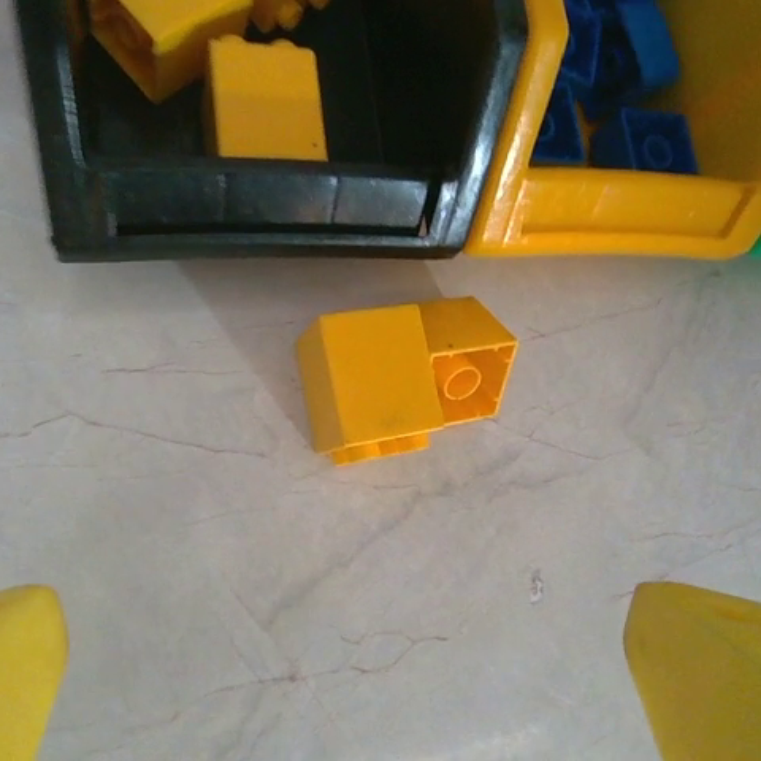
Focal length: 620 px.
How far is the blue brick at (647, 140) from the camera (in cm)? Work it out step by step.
Actual size ≈ 3.7 cm
Edges: (593, 135), (691, 144)
Size in pixels = √((691 - 593)² + (144 - 135)²) = 98 px
Distance from the camera = focal length · actual size / size in pixels = 620 · 3.7 / 98 = 23.4 cm
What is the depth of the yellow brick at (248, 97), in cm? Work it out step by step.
Actual size ≈ 3.4 cm
Edges: (207, 96), (321, 100)
Size in pixels = √((321 - 207)² + (100 - 96)²) = 114 px
Distance from the camera = focal length · actual size / size in pixels = 620 · 3.4 / 114 = 18.5 cm
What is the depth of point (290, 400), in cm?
20.2
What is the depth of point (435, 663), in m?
0.200
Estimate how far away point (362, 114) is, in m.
0.226
